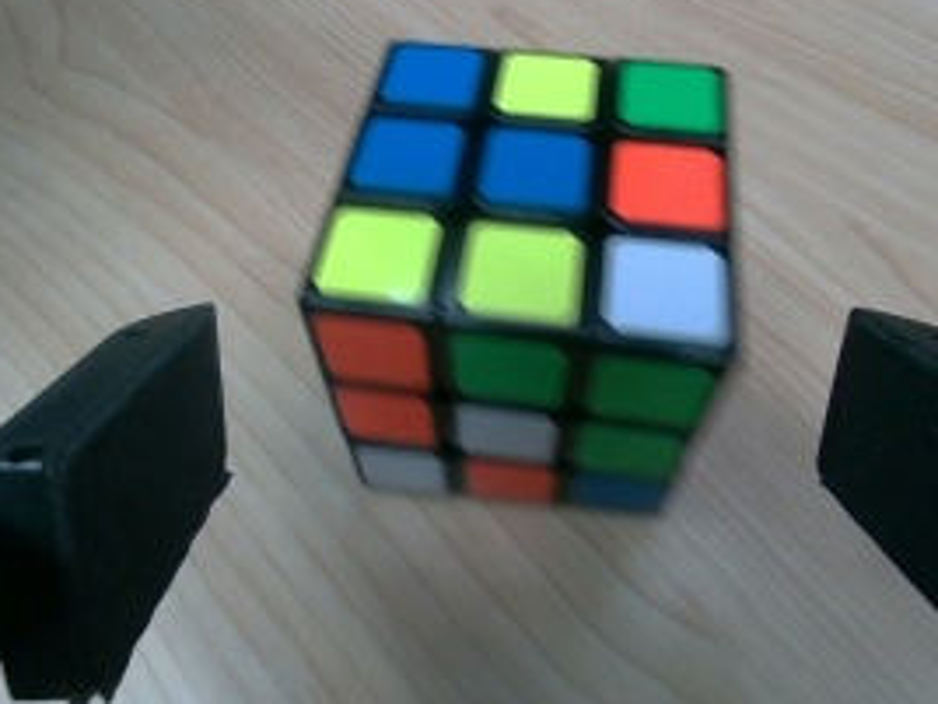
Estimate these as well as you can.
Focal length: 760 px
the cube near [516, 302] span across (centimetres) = 5.3
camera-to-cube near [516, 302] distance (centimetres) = 9.4
